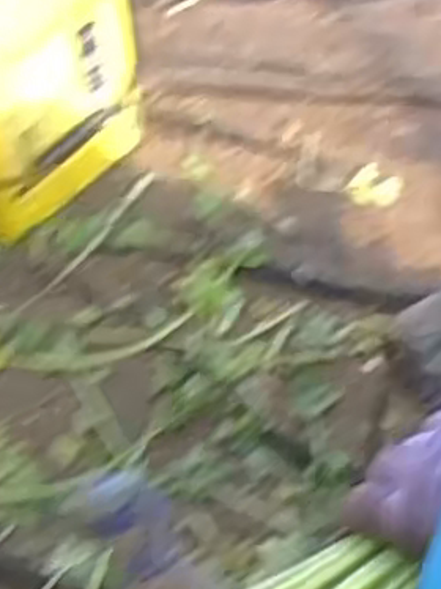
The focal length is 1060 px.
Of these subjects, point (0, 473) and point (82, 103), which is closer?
point (0, 473)

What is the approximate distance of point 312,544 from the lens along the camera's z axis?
0.783 meters

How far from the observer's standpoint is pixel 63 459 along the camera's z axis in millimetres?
840

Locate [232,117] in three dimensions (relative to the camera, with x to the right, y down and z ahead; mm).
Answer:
(12, -189, 1130)

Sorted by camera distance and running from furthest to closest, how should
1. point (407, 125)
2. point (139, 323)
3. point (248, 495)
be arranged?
point (407, 125)
point (139, 323)
point (248, 495)

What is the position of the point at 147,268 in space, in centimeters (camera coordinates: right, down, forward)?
(-6.7, -2.4, 97.2)

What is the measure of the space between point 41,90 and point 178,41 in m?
0.326

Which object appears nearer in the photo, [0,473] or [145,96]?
[0,473]

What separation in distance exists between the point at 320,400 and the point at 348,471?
0.235 feet

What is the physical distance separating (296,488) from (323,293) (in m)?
0.212

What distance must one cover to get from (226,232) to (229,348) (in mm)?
151

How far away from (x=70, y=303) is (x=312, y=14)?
52.1cm

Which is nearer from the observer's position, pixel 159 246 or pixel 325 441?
pixel 325 441

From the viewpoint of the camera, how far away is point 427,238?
1.007 metres

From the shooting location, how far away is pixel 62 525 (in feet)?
2.609

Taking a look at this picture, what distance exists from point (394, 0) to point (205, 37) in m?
0.240

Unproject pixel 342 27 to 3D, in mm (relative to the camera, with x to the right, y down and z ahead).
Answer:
(143, -314, 1249)

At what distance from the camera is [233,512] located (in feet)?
2.637

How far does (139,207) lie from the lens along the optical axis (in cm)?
103.3

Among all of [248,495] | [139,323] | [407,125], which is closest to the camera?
[248,495]

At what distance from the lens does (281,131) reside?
1.109m

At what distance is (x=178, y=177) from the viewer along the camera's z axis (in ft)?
3.502

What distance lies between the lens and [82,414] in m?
0.872
